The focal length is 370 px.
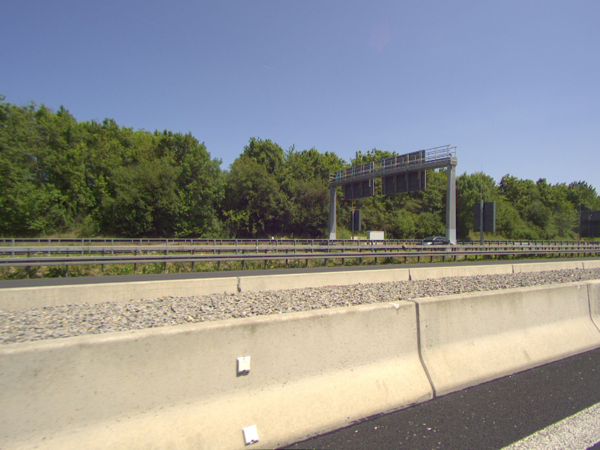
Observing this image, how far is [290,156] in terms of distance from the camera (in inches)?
1973

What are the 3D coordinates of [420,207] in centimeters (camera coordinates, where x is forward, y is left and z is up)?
(5935, -1909, 274)

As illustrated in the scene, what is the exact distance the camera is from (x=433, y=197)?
60.3 meters

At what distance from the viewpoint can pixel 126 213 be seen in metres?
35.0

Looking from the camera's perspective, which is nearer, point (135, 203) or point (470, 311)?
point (470, 311)

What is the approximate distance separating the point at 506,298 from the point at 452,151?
95.3ft

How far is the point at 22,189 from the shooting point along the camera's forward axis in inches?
1225

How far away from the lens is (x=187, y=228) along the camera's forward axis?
38.4 metres

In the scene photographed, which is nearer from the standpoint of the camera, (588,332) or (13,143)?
(588,332)

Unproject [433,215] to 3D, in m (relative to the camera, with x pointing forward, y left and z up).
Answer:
(58.97, -21.04, 1.52)

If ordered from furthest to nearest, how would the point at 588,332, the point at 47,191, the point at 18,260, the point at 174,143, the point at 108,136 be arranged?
1. the point at 174,143
2. the point at 108,136
3. the point at 47,191
4. the point at 18,260
5. the point at 588,332

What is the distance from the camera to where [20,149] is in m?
31.7

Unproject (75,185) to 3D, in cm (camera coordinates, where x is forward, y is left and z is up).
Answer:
(3404, 2106, 357)

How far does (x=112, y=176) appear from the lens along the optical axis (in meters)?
36.0

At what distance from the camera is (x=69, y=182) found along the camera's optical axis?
112ft

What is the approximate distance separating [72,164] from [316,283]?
118ft

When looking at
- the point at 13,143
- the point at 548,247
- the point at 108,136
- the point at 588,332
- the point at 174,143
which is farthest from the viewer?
the point at 174,143

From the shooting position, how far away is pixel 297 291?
508 cm

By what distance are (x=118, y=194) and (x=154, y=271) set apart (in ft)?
73.5

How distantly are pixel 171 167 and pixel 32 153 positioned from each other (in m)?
13.1

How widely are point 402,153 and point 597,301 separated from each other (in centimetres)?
3166

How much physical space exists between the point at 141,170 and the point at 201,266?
21625 mm

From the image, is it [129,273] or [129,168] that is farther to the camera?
[129,168]
